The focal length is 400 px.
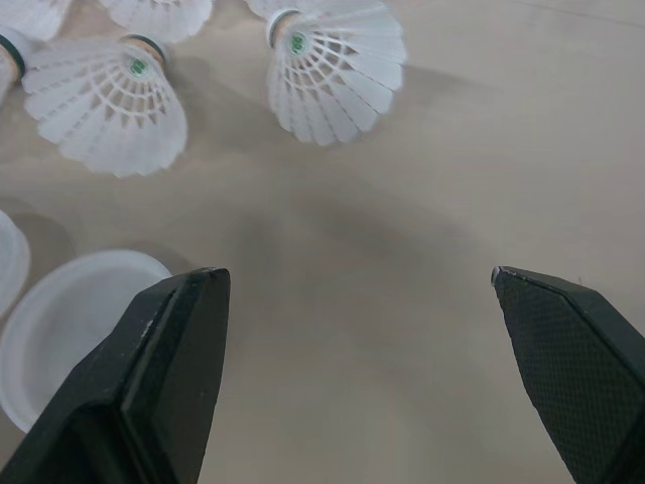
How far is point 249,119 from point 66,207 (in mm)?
88

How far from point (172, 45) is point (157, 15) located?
18 mm

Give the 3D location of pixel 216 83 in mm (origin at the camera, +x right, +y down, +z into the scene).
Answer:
(-55, -81, 200)

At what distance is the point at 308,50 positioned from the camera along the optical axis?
0.171 meters

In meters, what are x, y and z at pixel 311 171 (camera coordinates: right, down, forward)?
(-0.005, -0.030, 0.165)

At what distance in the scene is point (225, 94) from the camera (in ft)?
0.640

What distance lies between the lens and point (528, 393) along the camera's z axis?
8.5 centimetres

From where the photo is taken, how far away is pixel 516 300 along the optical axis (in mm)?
90

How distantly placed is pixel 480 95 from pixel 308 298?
127 mm

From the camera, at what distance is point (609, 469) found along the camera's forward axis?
6.1cm

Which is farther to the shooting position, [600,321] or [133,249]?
[133,249]

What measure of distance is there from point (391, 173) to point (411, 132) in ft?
0.085

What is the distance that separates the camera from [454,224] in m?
0.144

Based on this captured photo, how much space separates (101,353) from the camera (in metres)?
0.060

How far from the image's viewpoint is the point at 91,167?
167 millimetres

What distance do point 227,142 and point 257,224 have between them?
50 mm

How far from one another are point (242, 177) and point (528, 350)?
0.407 feet

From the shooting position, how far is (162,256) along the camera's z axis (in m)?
0.147

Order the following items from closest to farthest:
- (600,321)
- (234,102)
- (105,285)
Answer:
(600,321)
(105,285)
(234,102)

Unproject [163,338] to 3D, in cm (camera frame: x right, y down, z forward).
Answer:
(-2.6, 1.5, 6.2)

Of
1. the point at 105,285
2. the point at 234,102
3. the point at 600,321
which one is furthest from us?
the point at 234,102

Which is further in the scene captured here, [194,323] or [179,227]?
[179,227]
